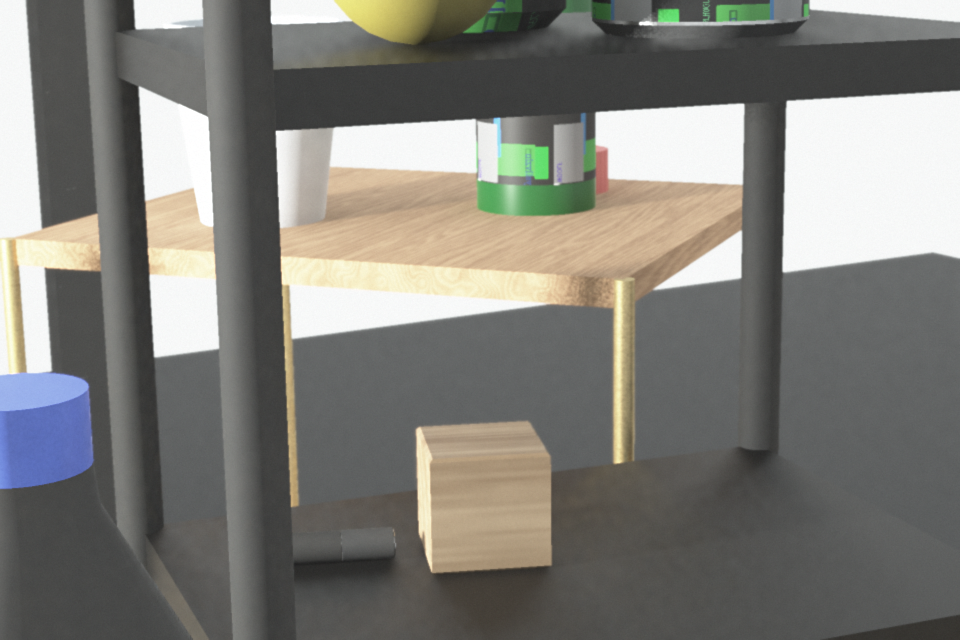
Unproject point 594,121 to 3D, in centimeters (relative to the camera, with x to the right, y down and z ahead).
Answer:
(5.6, -9.8, 87.9)

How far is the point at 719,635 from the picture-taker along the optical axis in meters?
0.54

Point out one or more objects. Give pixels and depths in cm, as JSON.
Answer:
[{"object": "block", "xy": [484, 497], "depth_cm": 58.6}]

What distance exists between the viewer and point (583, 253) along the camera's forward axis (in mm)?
772

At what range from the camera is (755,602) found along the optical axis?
22.18 inches

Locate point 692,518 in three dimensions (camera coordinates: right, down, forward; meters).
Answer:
(0.076, 0.071, 0.642)

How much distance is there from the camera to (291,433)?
3.596 feet

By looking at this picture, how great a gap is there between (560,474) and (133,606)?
1.128ft

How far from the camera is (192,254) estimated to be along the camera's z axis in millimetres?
792

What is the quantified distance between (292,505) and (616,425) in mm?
421

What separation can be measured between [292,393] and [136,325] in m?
0.48

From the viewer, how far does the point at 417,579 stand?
1.926 ft

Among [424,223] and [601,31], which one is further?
[424,223]

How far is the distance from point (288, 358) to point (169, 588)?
0.49 meters

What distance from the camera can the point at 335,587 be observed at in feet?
1.91

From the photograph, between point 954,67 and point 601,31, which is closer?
point 954,67

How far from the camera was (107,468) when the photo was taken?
6.712 ft

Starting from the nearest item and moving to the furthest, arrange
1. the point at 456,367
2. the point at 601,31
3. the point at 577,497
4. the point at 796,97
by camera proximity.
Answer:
the point at 796,97
the point at 601,31
the point at 577,497
the point at 456,367
